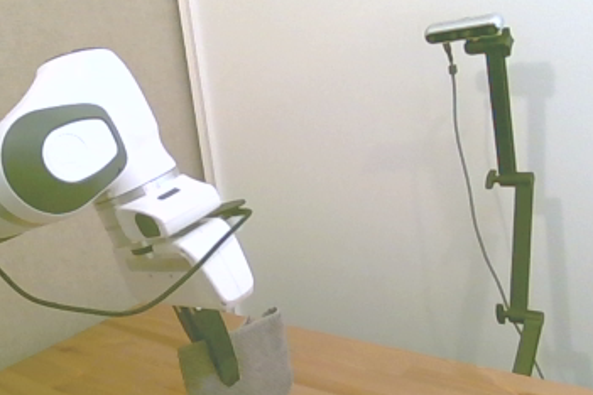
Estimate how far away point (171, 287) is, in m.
0.64
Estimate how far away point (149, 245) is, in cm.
61.8
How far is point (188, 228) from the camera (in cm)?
57.2
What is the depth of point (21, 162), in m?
0.51
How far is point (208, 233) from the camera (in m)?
0.57
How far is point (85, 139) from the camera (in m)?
0.54
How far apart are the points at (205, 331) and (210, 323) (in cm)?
1.0
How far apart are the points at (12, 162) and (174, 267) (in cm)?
17.8
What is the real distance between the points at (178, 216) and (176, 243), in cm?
2.5
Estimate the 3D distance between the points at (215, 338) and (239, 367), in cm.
4.6
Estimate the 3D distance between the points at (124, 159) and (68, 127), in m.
0.06
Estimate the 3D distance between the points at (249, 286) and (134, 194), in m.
0.13
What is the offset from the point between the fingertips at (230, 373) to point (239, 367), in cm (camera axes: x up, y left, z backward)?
0.8, -0.9, 0.3
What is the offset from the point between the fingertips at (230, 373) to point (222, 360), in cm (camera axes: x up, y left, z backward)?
1.7, 0.8, 1.7
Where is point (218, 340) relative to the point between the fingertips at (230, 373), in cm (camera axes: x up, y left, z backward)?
3.8, 1.1, 2.3
